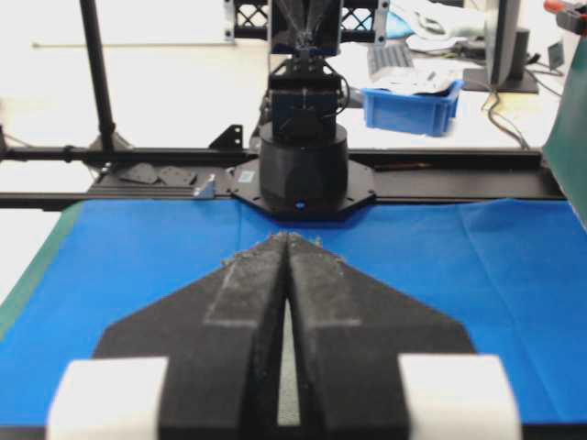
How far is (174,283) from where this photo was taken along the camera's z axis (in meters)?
0.62

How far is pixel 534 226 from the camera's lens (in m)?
0.74

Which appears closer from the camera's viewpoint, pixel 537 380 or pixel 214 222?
pixel 537 380

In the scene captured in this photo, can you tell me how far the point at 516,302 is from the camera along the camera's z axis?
1.977 ft

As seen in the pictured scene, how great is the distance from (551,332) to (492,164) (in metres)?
0.39

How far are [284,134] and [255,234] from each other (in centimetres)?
12.4

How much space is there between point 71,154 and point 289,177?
0.37 meters

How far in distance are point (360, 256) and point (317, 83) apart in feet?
0.66

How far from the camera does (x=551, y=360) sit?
1.731 feet

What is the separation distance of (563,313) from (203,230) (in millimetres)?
401

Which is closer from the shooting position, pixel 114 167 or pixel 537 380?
pixel 537 380

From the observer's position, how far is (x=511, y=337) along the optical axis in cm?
55.3

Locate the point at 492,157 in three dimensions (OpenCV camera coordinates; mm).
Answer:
(303, -107, 892)

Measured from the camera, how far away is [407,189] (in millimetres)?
822

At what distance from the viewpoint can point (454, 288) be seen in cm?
62.0

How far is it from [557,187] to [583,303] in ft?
0.94

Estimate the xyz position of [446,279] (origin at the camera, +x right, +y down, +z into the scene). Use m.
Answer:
(0.166, 0.054, 0.634)

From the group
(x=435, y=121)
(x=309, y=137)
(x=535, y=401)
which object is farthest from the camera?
(x=435, y=121)

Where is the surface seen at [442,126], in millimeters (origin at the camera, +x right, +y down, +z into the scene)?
(274, -182, 1069)

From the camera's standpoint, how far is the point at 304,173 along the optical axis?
0.72 m

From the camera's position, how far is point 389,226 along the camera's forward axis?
2.381ft

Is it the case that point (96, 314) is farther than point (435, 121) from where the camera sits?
No

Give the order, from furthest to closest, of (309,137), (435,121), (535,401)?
(435,121) > (309,137) > (535,401)
